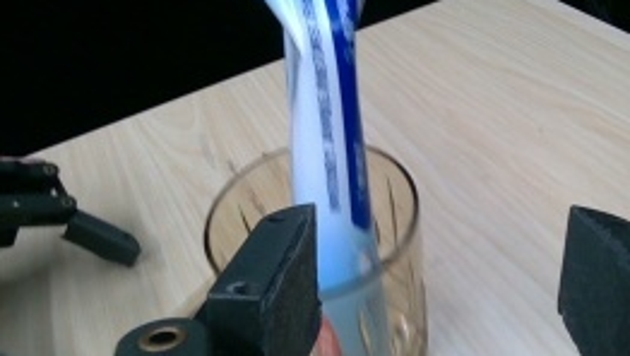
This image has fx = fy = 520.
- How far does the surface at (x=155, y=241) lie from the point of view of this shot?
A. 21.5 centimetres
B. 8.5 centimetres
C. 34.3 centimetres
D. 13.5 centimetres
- C
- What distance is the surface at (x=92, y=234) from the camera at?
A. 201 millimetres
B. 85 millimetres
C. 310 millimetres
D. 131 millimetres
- C
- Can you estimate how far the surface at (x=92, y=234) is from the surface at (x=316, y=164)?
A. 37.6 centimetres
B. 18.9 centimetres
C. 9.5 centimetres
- B
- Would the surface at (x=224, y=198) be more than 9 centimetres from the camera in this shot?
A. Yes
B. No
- A
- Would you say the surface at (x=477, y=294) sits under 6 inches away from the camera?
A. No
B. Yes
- A
